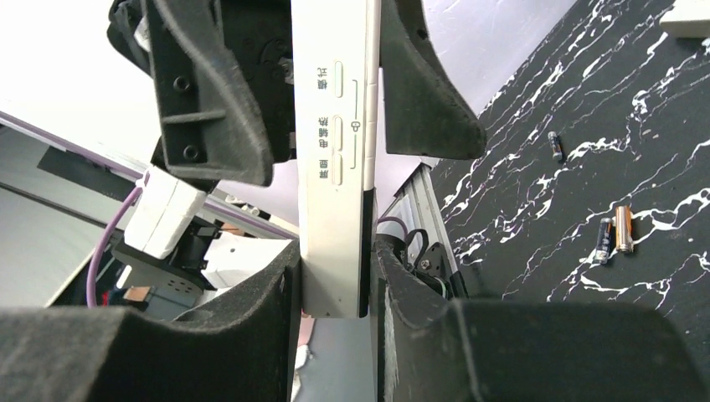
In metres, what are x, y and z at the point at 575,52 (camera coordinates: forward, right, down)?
(0.488, 0.299, -0.207)

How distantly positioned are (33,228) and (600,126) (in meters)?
3.283

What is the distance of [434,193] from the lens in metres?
0.649

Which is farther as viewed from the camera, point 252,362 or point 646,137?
point 646,137

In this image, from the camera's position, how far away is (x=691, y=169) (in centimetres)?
29.6

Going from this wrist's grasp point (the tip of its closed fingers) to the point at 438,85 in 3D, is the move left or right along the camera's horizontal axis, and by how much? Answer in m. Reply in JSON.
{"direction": "right", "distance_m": 0.046}

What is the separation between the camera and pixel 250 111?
117 mm

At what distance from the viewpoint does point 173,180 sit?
0.342m

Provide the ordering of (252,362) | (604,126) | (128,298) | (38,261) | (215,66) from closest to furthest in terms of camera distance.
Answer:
(252,362)
(215,66)
(604,126)
(128,298)
(38,261)

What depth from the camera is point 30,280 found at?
234.2cm

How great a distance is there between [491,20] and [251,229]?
0.571 metres

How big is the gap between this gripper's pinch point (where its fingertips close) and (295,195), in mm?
617

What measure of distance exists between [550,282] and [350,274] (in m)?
0.311

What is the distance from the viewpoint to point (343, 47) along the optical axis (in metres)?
0.102

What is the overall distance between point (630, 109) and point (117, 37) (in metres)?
0.463

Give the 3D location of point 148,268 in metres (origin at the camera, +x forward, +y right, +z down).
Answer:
(0.444, -0.255, 0.078)

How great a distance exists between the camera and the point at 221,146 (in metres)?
0.145

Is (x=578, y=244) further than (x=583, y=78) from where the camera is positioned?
No

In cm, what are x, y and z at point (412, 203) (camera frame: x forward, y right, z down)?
(70.8, 11.0, -0.3)

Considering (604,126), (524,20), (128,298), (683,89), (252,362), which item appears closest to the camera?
(252,362)

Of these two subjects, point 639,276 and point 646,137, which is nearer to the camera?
point 639,276

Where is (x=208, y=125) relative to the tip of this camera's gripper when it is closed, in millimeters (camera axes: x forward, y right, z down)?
(6, -56, -52)

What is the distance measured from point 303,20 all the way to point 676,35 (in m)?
0.439

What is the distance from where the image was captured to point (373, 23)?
10.0 cm

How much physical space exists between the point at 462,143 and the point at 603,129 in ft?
1.058

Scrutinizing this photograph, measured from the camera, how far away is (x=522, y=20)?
573mm

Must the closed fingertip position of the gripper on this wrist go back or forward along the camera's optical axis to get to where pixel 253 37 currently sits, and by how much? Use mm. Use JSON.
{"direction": "forward", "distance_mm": 41}
